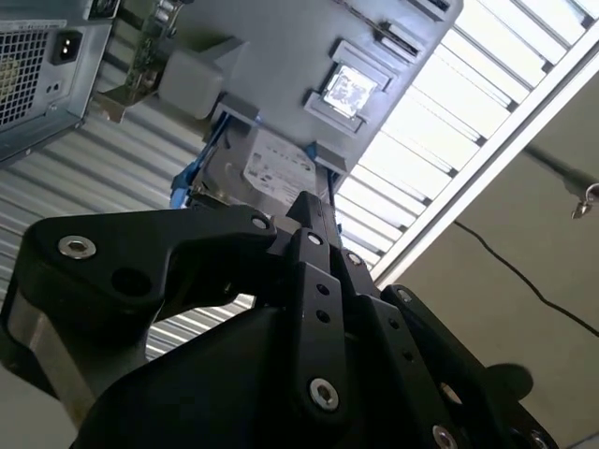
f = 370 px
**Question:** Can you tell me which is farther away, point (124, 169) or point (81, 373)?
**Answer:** point (124, 169)

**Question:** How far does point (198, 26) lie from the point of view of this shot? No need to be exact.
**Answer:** about 0.30 m

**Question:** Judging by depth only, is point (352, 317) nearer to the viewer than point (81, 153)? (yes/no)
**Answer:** yes

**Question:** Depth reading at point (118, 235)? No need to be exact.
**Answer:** about 0.08 m

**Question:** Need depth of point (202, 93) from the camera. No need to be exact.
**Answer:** about 0.20 m

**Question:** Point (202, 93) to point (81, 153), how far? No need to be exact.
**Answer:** about 0.24 m

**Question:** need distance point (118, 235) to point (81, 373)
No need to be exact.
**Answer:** about 0.03 m

